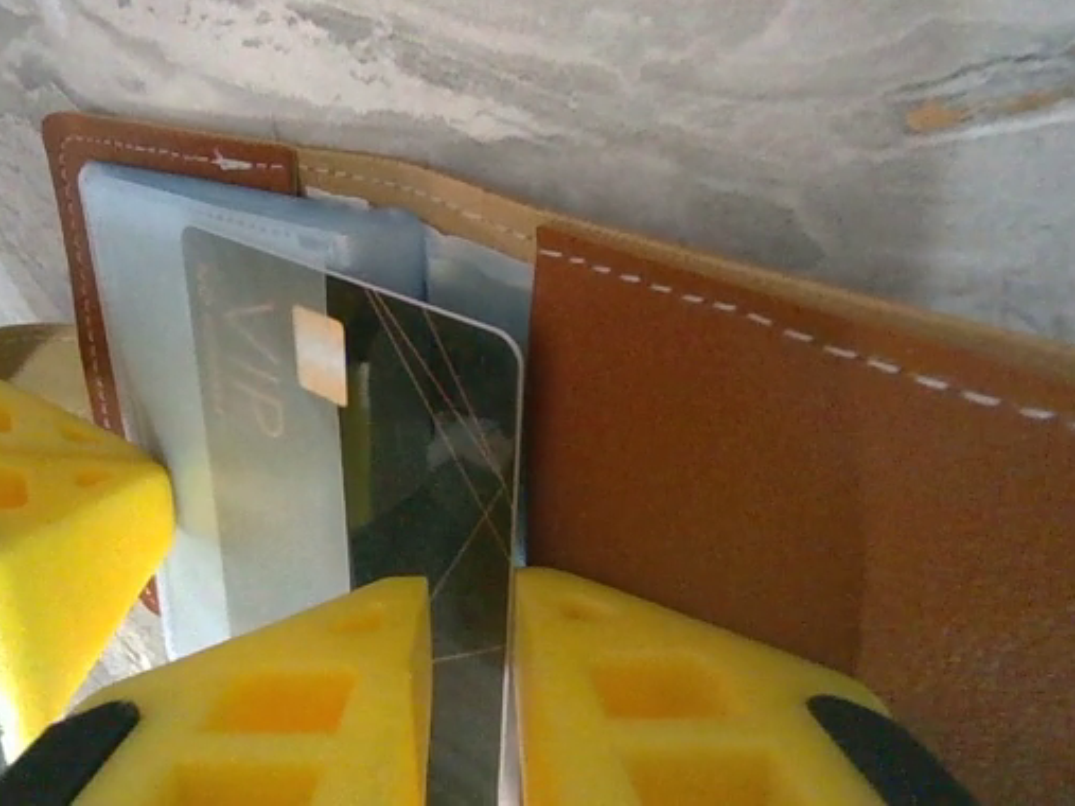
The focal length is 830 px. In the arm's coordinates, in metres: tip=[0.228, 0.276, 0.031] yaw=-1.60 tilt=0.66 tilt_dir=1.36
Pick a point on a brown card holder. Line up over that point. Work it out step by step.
Brown card holder: pixel (880, 488)
Going straight down, the gripper lands at: (472, 611)
Gap right in the picture: about 0.038 m
Gap up in the picture: about 0.026 m
Picture right, in the arm's axes = (cos(yaw), sin(yaw)) = (cos(-1.60), sin(-1.60)) = (-0.029, -1.000)
Picture up, in the arm's axes = (-sin(yaw), cos(yaw)) = (1.000, -0.029)
Move = gap right * picture right + gap up * picture up = 0.038 * (-0.029, -1.000) + 0.026 * (1.000, -0.029) = (0.025, -0.039) m
Goal = tip + move = (0.228, 0.276) + (0.025, -0.039) = (0.253, 0.237) m
Distance to move = sqrt(0.025^2 + (-0.039)^2) = 0.046 m
Lined up already (within 0.02 m)? 0.046 >= 0.02, so no
